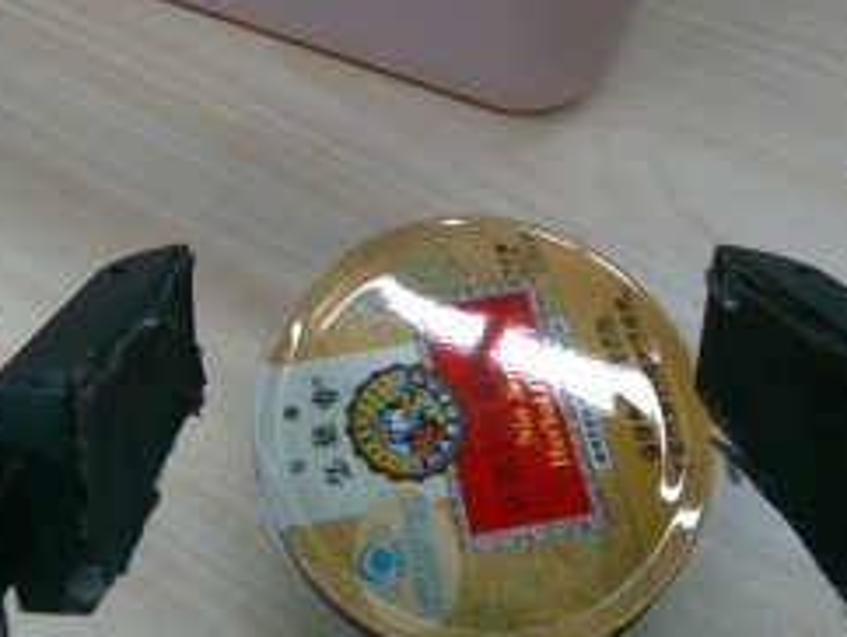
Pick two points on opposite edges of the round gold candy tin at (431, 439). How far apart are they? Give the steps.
Physical size ≈ 6.1 cm
Opposite edges: (257, 439), (708, 439)
Size in pixels = 708 - 257 = 451 px
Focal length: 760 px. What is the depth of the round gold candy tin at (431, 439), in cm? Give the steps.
Depth = focal length · physical size / size in pixels = 760 · 6.1 / 451 = 10.3 cm
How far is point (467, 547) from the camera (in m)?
0.104
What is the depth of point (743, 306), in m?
0.086
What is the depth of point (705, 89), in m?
0.179
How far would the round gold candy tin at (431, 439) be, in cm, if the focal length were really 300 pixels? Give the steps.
Depth = focal length · physical size / size in pixels = 300 · 6.1 / 451 = 4.1 cm
